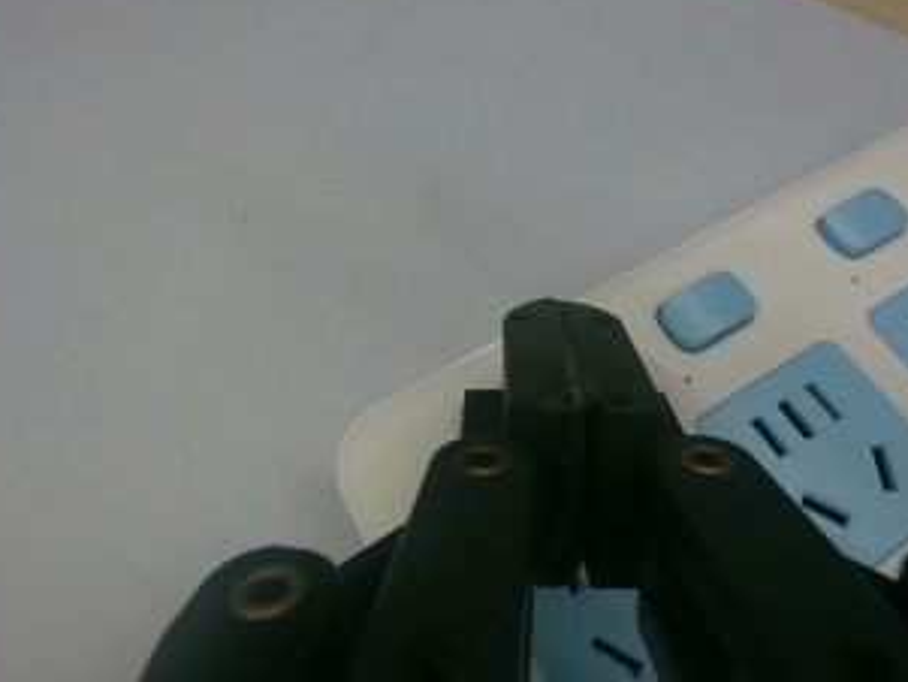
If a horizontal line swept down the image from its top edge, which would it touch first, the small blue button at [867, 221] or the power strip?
the small blue button
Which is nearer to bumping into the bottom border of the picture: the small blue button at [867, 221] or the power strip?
the power strip
